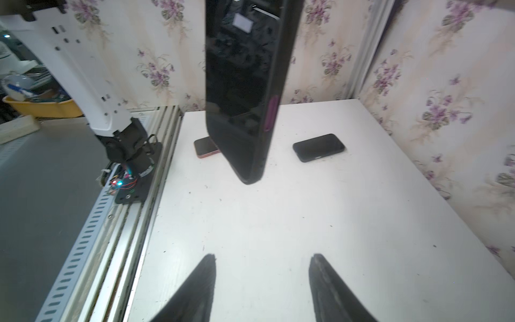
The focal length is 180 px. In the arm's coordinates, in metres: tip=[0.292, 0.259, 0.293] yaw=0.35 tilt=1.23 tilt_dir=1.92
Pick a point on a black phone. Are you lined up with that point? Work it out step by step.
Black phone: pixel (251, 29)
Where the gripper would land, going straight down: (258, 317)
Offset right in the image ~ -0.003 m
Offset up in the image ~ 0.067 m
Image right, in the arm's axes = (cos(yaw), sin(yaw)) = (cos(0.35), sin(0.35)) = (0.939, 0.343)
Image up, in the arm's axes = (-sin(yaw), cos(yaw)) = (-0.343, 0.939)
Move = offset right * image right + offset up * image up = -0.003 * (0.939, 0.343) + 0.067 * (-0.343, 0.939) = (-0.026, 0.062) m
New position = tip + move = (0.292, 0.259) + (-0.026, 0.062) = (0.266, 0.321) m
Distance to move = sqrt((-0.026)**2 + 0.062**2) = 0.067 m
Lined up (within 0.02 m)? 0.067 >= 0.02, so no
